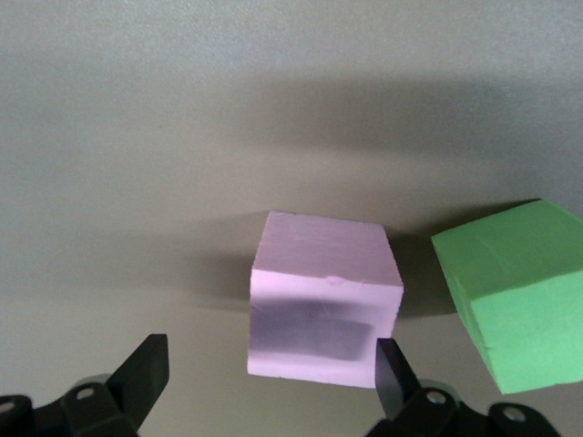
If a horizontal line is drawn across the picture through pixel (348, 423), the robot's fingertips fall above it.
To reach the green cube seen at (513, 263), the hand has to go right.
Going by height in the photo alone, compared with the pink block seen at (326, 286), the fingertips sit lower.
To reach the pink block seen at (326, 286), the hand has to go right.
